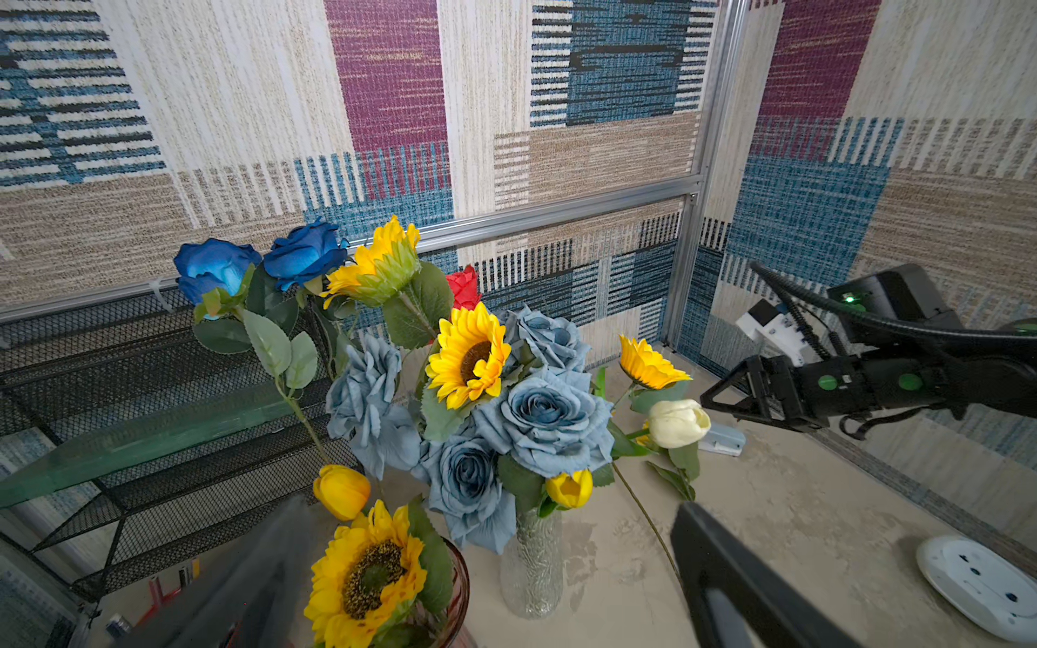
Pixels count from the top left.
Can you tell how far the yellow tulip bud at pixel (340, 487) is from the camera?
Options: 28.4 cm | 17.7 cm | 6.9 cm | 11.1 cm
28.4 cm
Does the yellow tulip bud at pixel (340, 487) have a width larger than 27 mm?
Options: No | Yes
Yes
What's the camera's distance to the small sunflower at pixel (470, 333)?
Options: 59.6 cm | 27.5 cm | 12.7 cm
27.5 cm
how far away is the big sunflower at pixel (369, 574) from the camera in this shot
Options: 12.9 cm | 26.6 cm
26.6 cm
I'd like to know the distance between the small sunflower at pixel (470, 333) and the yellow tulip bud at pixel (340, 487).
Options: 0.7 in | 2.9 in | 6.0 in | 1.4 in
6.0 in
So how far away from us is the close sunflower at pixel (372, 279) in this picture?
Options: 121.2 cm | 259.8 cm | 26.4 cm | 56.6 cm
26.4 cm
